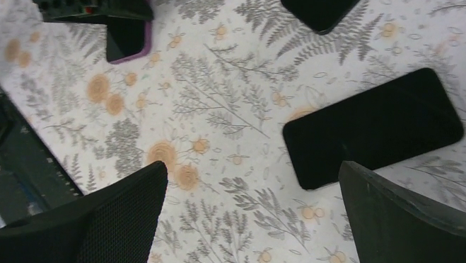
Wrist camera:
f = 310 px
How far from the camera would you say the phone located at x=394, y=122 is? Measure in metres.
roughly 0.264 metres
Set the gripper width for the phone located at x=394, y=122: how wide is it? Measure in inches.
roughly 2.6 inches
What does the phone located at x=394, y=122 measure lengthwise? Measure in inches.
roughly 5.6 inches
